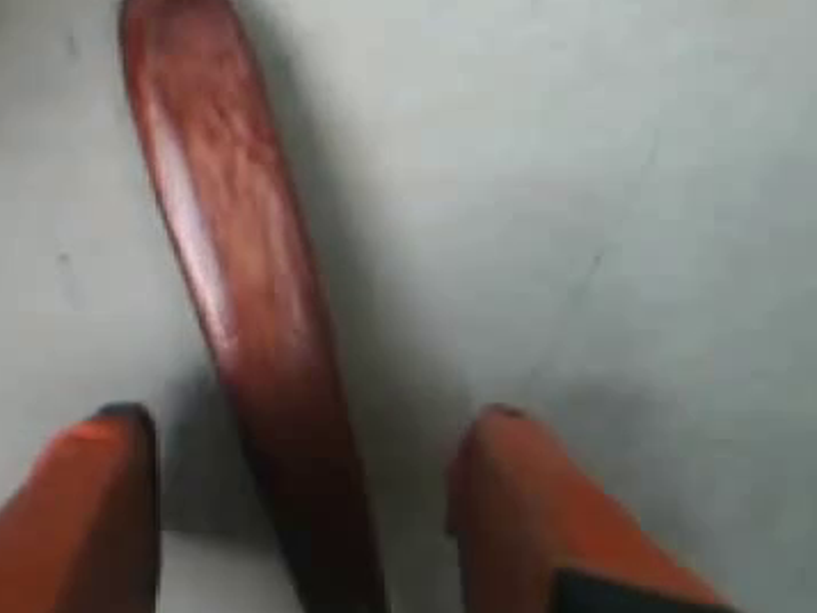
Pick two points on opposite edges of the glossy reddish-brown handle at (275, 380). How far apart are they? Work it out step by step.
Physical size: about 1.1 cm
Opposite edges: (230, 394), (335, 363)
Size in the image = sqrt((335 - 230)^2 + (394 - 363)^2) = 109 px
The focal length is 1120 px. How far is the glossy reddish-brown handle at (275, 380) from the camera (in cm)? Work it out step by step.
Depth = focal length * physical size / size in the image = 1120 * 1.1 / 109 = 11.3 cm
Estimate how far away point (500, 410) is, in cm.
11.9
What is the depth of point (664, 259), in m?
0.13
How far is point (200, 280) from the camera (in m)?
0.12
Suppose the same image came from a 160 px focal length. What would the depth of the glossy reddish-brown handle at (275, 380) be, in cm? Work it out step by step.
Depth = focal length * physical size / size in the image = 160 * 1.1 / 109 = 1.6 cm
